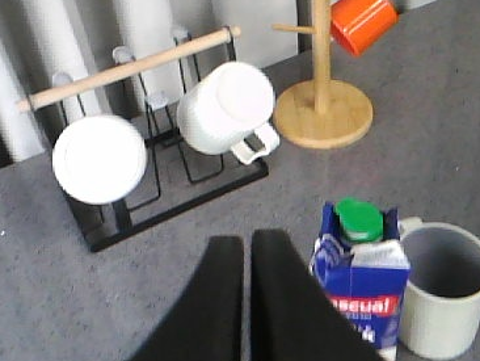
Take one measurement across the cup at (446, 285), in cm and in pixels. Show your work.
Physical size ≈ 11.8 cm
Edge pixels: (446, 223), (448, 358)
Size in the image = √((448 - 446)² + (358 - 223)²) = 135 px
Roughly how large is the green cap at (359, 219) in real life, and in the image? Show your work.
Physical size ≈ 3.0 cm
Edge pixels: (340, 219), (382, 219)
Size in the image = 382 - 340 = 42 px
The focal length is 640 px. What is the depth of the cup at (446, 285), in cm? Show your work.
Depth = focal length × physical size / size in the image = 640 × 11.8 / 135 = 55.9 cm
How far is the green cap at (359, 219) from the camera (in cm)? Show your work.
Depth = focal length × physical size / size in the image = 640 × 3.0 / 42 = 45.7 cm
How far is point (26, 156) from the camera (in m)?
0.828
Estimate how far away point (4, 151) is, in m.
0.827
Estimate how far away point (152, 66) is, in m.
0.677
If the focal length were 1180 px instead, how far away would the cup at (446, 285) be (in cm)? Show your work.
Depth = focal length × physical size / size in the image = 1180 × 11.8 / 135 = 103.1 cm
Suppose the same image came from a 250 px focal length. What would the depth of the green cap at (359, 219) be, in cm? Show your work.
Depth = focal length × physical size / size in the image = 250 × 3.0 / 42 = 17.9 cm
